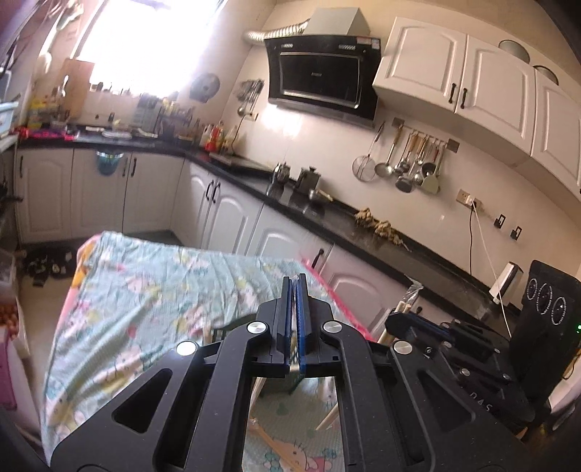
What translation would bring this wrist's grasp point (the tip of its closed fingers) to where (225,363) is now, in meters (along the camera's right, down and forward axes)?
(-0.020, 0.007, -0.070)

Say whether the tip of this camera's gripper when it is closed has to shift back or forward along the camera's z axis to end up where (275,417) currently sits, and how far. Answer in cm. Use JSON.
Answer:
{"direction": "forward", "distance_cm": 15.7}

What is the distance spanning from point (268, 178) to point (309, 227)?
0.67 metres

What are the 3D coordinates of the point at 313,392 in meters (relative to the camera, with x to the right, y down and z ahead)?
(0.047, 0.324, 0.363)

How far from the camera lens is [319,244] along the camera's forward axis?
0.89 meters

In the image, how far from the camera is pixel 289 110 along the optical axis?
156.3cm

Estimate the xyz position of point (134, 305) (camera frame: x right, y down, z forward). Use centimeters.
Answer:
(-33.7, 16.1, 37.8)

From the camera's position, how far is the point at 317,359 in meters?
0.07

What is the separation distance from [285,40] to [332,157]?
0.92 metres

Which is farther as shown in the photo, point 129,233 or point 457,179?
point 129,233

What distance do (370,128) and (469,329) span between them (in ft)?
4.50

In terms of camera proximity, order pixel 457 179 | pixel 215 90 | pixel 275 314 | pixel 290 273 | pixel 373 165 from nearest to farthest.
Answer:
pixel 275 314 → pixel 290 273 → pixel 457 179 → pixel 373 165 → pixel 215 90

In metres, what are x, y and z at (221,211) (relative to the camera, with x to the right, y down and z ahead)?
(-0.389, -0.112, 1.225)

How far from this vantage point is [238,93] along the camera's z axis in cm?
183.5

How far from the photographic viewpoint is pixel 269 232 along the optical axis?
1035 mm

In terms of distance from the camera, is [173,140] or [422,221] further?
[173,140]

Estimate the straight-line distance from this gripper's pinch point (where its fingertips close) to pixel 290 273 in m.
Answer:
0.66

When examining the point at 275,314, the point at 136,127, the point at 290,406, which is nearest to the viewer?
the point at 275,314

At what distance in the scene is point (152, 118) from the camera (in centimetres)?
144.7

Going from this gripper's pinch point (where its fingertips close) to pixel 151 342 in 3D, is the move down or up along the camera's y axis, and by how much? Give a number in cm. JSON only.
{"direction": "down", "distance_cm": 17.7}

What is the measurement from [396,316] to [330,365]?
0.302 ft

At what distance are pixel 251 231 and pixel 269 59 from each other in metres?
1.32

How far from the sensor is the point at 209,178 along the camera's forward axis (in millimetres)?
1264

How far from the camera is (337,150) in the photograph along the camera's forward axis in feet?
4.51

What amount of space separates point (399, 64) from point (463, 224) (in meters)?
0.93

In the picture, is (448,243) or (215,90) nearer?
(448,243)

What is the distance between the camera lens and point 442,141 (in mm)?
1001
